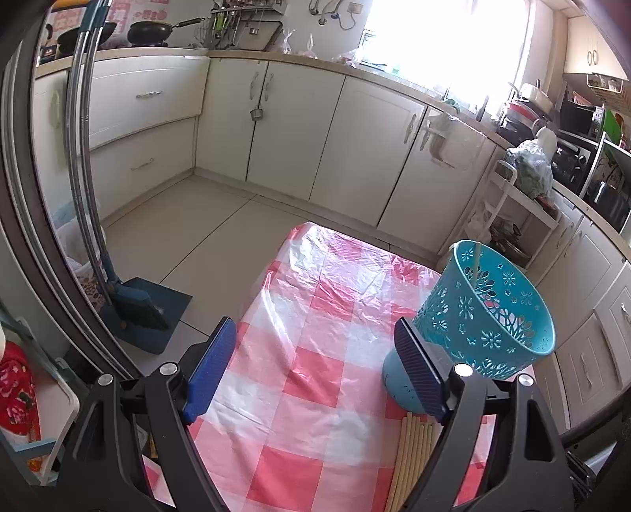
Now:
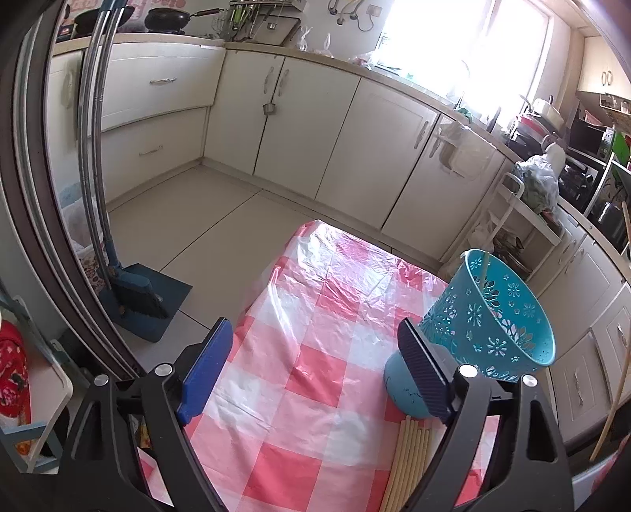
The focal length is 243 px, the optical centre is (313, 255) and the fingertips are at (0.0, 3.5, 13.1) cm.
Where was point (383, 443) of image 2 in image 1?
[386, 441]
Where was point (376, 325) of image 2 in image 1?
[372, 323]
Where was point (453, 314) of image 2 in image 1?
[445, 308]
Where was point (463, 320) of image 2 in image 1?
[455, 314]
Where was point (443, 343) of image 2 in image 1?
[436, 339]
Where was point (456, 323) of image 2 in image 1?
[448, 317]
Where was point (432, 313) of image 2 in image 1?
[425, 308]
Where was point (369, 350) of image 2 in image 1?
[366, 349]
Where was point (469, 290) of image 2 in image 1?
[459, 283]
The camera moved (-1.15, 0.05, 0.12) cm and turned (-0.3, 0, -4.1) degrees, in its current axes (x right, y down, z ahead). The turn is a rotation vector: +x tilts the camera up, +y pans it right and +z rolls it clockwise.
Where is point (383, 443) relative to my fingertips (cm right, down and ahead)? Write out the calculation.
Same point in image 1: (386, 441)
Lens distortion: too large to triangulate
Estimated depth ≈ 18.0 cm
Right of the camera ≈ 7.0 cm
Down from the camera ≈ 18.7 cm
From the fingertips = (right, down, depth) − fingertips = (7.0, 18.7, 18.0) − (0.0, 3.5, 13.1) = (7.0, 15.2, 4.9) cm
Would closing now pinch that exact spot? no
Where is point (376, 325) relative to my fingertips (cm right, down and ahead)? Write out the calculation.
Same point in image 1: (372, 323)
Lens distortion: small
Without the rotation = (372, 323) rotated by (0.3, 0, 4.1) degrees = (367, 326)
Parallax in x = 367 − 376 = -9 px, too small to triangulate
Estimated depth ≈ 29.5 cm
Right of the camera ≈ 8.1 cm
Down from the camera ≈ 8.9 cm
From the fingertips = (right, down, depth) − fingertips = (8.1, 8.9, 29.5) − (0.0, 3.5, 13.1) = (8.1, 5.4, 16.4) cm
Would closing now pinch that exact spot? no
